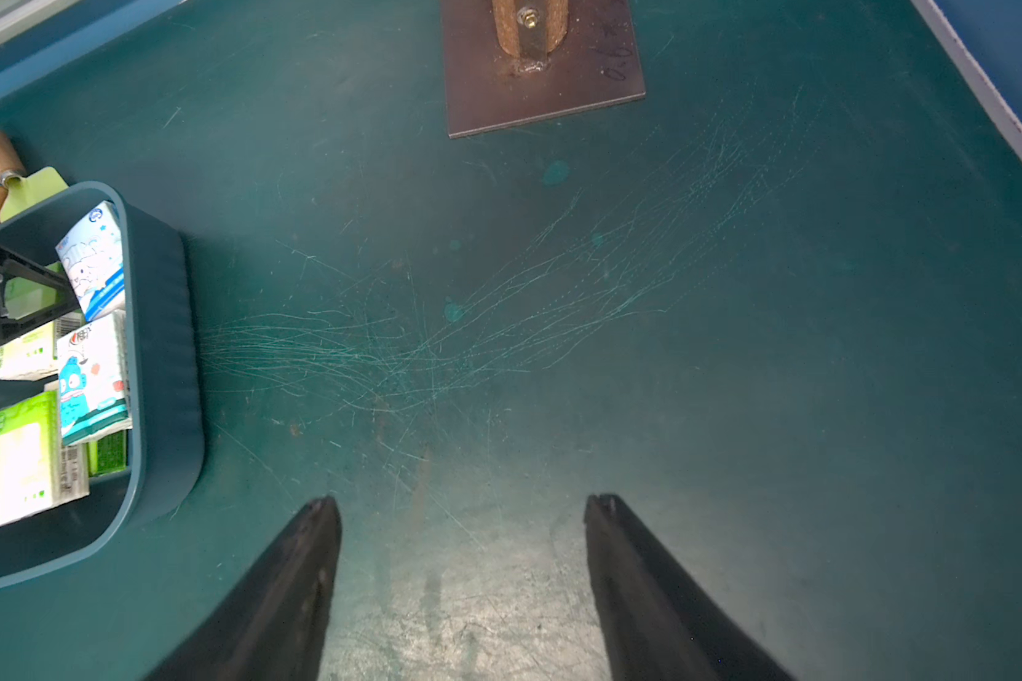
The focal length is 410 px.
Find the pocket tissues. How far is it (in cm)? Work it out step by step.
Pixel: (96, 379)
Edges: (89, 323), (97, 439)
Size in pixels = √((97 - 89)² + (439 - 323)²) = 116 px
Real size ≈ 7.7 cm
Depth = focal length · real size / size in pixels = 410 · 7.7 / 116 = 27.2 cm
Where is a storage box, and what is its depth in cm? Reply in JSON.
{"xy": [169, 352], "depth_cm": 30.3}
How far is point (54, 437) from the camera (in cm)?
29.1
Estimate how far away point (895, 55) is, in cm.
26.3
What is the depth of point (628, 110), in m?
0.295
